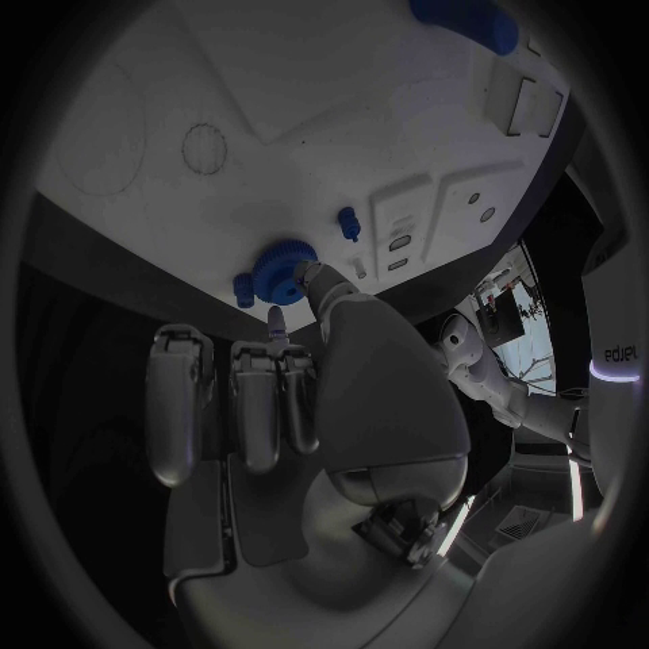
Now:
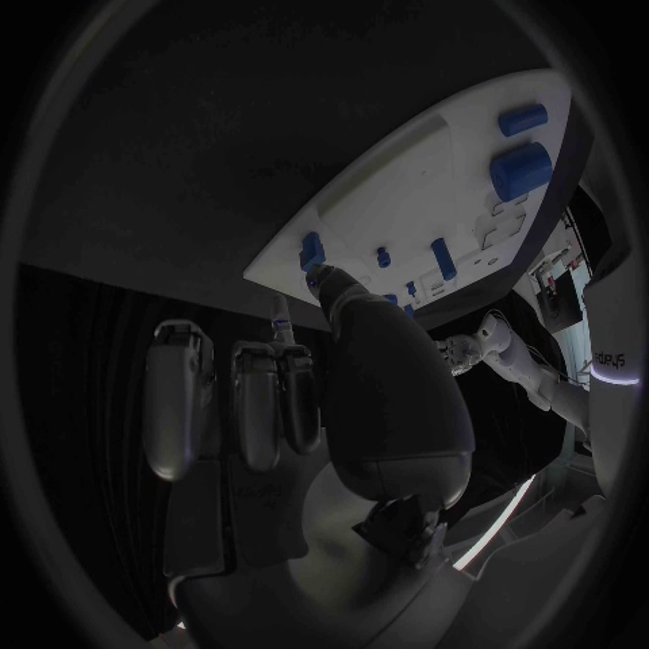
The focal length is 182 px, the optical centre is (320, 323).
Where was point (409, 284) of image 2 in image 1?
[343, 212]
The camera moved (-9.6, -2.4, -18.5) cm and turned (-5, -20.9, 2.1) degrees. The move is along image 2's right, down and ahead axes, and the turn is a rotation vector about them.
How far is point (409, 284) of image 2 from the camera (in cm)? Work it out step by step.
In image 1: (343, 212)
Lens distortion: too large to triangulate
Depth ≈ 29.0 cm
